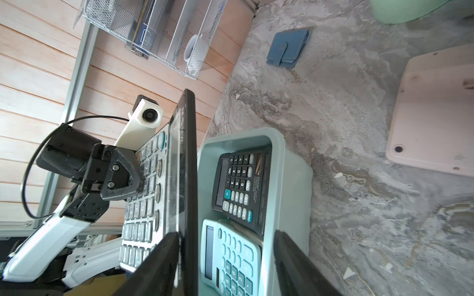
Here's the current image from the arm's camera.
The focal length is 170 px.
Question: Align with the black calculator seen at (x=242, y=173): left or right?
Answer: right

Question: I'm trying to aim at the light blue calculator seen at (x=231, y=257) — tell me the sideways and up/down shift. Report lengths in meters. A rough figure will do.
Answer: right: 0.00 meters, down: 0.20 meters

Question: Along the gripper's pointing direction, how far is the fingertip plane from the light blue calculator seen at (x=231, y=257) (meters)? A rough figure will do.
Answer: 0.11 meters

Question: So how far away from us is the black calculator seen at (x=242, y=173) in this picture (meters)? A rough figure will do.
Answer: 0.30 meters

